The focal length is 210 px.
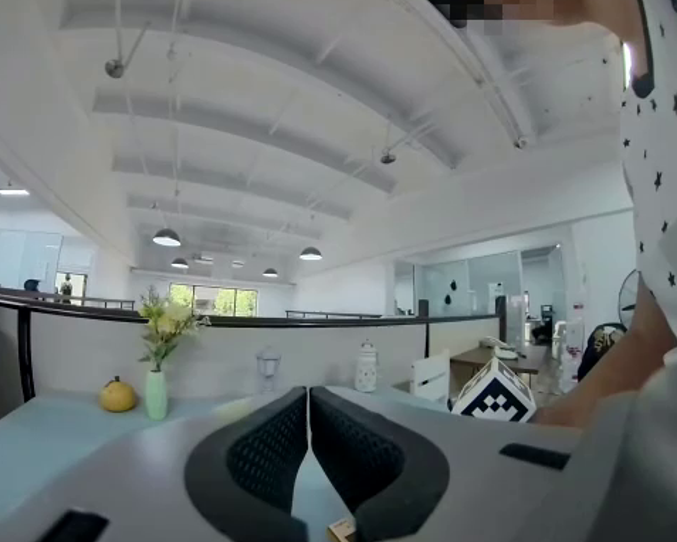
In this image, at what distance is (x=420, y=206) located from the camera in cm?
422.9

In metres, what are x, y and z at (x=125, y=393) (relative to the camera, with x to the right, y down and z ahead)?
(-0.531, 0.315, 0.334)

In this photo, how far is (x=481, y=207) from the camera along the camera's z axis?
3.249 meters

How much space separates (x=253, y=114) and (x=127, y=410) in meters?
3.638

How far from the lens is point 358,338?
0.926m

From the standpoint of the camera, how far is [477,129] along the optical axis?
275.0cm

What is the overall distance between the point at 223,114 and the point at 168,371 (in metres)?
3.564

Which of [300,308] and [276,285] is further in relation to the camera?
[300,308]

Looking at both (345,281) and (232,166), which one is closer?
(232,166)

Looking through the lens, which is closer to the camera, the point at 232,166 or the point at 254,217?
the point at 232,166

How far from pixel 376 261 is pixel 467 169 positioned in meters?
2.698

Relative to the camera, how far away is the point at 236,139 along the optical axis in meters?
2.847

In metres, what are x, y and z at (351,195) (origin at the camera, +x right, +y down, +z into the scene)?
(0.320, -1.767, 4.902)

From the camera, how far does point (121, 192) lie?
10.270 feet

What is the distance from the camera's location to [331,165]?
373.2 centimetres

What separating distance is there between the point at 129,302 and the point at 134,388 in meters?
5.663

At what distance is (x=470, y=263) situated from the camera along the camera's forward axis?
15.842 ft

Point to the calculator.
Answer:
(342,535)
